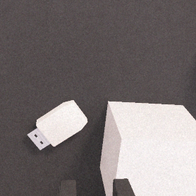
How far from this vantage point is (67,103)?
21.9 centimetres

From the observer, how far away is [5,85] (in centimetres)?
21.4

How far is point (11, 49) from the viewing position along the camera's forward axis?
206 mm

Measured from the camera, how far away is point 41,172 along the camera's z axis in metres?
0.24

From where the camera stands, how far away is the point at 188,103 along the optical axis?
0.764ft

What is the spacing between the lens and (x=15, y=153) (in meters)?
0.23

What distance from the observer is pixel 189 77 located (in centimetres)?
22.6

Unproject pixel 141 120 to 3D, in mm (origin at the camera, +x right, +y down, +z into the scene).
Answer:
(25, 13, 203)

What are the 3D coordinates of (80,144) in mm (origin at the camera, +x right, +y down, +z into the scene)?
(-12, 31, 235)

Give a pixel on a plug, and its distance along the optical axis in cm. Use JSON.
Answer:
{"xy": [58, 125], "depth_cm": 22.0}

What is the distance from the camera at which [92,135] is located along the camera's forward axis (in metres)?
0.23

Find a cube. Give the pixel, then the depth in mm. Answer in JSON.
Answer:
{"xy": [156, 157], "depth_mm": 187}
